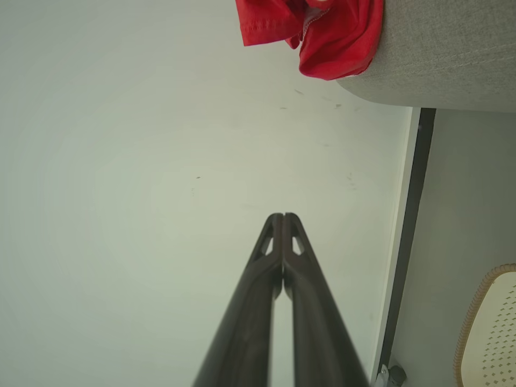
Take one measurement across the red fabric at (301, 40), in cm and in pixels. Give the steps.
True span: about 12.3 cm
Edge pixels: (243, 40), (378, 40)
Apparent span = 378 - 243 = 135 px
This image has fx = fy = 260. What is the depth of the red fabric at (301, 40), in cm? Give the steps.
Distance = focal length * true span / apparent span = 260 * 12.3 / 135 = 23.7 cm
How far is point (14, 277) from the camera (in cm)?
65.3
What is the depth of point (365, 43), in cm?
23.9
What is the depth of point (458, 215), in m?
0.594
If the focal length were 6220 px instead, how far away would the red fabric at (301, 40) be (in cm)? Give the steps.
Distance = focal length * true span / apparent span = 6220 * 12.3 / 135 = 566.7 cm
